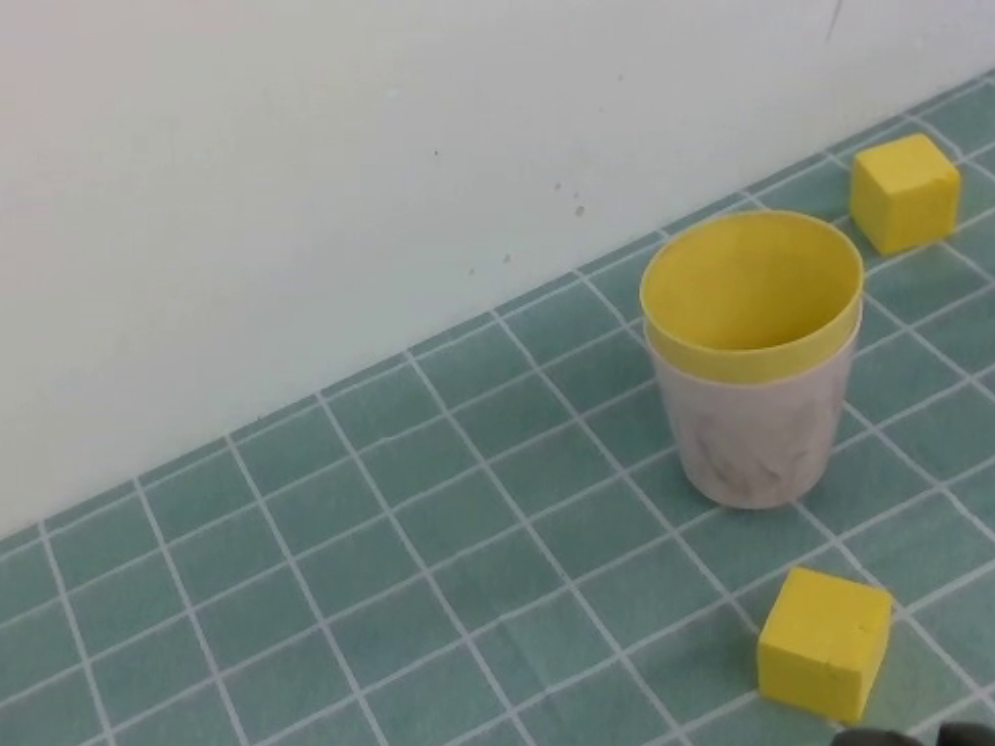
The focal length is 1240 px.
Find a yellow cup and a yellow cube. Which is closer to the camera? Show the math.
Yellow cup: at (752, 297), depth ≈ 50.1 cm
Yellow cube: at (824, 634), depth ≈ 42.6 cm
Compare the depths: 42.6 < 50.1
Closer: yellow cube
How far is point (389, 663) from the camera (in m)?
0.505
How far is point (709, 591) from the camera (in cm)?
49.4
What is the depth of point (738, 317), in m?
0.505
